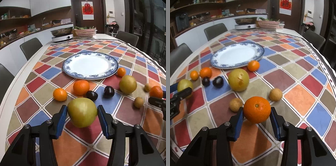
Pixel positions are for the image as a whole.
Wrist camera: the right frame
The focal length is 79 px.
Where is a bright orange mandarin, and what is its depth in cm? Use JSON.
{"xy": [256, 111], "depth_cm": 9.7}
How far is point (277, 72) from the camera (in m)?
0.222
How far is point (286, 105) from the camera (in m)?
0.159
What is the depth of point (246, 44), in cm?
33.9
